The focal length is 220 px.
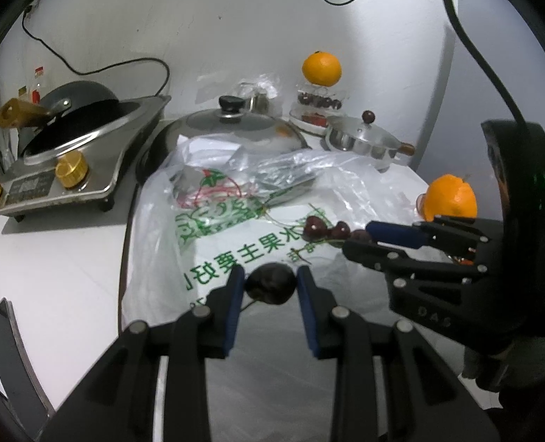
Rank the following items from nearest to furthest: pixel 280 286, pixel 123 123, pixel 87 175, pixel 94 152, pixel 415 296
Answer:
1. pixel 415 296
2. pixel 280 286
3. pixel 87 175
4. pixel 94 152
5. pixel 123 123

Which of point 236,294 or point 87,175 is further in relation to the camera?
point 87,175

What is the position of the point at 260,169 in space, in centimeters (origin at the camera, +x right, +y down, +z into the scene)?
(-1.3, -5.6, 22.7)

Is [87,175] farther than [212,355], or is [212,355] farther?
[87,175]

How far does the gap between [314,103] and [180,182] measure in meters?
0.407

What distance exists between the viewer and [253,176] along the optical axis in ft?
0.748

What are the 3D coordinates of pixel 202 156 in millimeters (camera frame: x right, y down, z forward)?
(-71, -66, 204)

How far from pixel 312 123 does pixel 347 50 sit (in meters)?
0.308

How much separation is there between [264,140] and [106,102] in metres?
0.361

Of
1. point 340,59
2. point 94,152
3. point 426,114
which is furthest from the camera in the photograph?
point 426,114

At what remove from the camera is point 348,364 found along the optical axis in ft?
0.173

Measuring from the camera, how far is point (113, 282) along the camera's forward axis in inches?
6.26

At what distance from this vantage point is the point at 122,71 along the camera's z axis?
0.374m

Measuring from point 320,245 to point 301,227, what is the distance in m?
0.032

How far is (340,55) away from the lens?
19.06 inches

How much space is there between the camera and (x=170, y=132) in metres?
0.287

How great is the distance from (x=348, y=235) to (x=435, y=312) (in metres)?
0.151

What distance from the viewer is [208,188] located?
214 millimetres

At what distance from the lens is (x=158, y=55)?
38.4 cm

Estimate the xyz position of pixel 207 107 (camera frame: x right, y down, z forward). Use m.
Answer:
(-0.183, -0.323, 0.531)

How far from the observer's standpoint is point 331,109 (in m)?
0.462

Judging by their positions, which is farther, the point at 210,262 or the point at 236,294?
the point at 210,262

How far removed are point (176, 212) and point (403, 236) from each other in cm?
21.3
